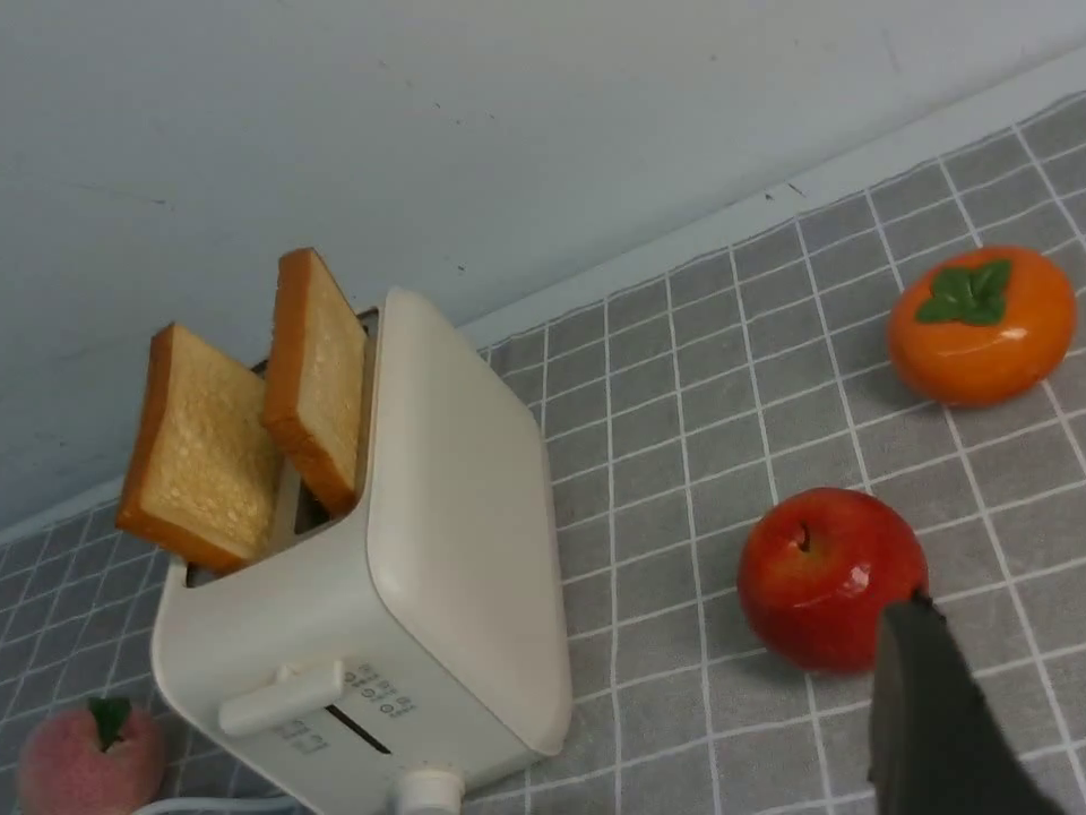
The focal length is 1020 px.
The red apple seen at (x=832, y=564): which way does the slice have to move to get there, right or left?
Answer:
Right
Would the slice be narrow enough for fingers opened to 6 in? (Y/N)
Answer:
Y
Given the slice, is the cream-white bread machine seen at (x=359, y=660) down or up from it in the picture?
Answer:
Down
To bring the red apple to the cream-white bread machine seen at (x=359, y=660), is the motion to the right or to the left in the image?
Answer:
Left
